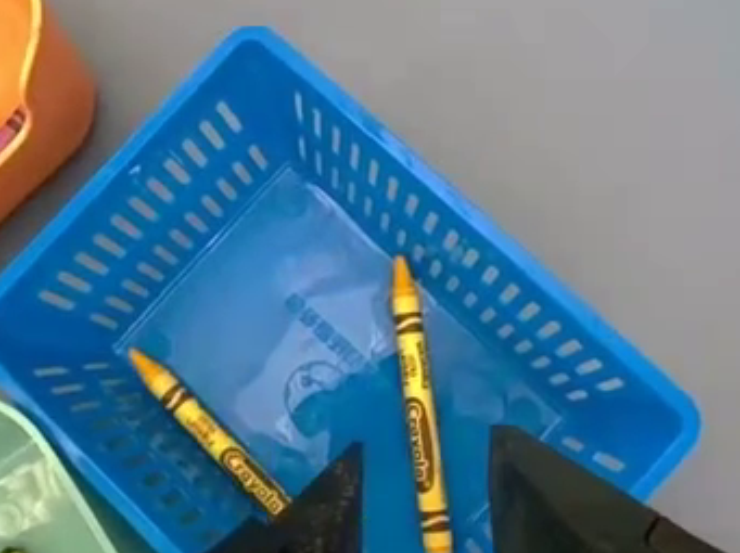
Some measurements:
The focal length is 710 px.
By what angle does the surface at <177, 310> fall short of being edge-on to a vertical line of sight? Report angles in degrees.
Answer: 89
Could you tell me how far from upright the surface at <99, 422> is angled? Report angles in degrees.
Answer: 7
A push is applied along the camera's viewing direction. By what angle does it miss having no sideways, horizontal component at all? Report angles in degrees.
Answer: 10
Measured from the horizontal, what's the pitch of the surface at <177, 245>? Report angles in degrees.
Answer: 77
